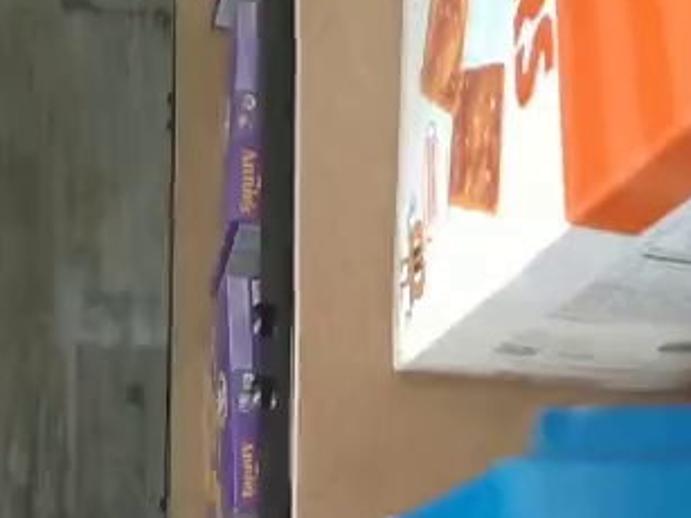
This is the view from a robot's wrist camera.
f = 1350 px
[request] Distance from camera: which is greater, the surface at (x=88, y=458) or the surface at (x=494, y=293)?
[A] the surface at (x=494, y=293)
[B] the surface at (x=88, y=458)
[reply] [B]
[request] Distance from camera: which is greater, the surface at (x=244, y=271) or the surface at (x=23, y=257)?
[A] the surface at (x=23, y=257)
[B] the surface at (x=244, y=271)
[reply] [A]
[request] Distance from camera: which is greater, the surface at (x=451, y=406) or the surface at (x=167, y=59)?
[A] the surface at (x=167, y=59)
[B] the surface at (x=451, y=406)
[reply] [A]
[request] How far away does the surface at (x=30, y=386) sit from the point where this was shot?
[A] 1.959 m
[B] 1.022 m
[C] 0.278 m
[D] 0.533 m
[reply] [B]
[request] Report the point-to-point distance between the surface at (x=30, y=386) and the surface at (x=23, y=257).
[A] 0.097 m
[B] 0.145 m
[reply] [A]
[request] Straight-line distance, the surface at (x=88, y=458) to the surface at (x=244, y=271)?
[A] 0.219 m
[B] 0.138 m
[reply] [A]
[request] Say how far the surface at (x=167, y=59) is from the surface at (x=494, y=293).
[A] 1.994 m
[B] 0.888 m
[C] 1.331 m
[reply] [B]
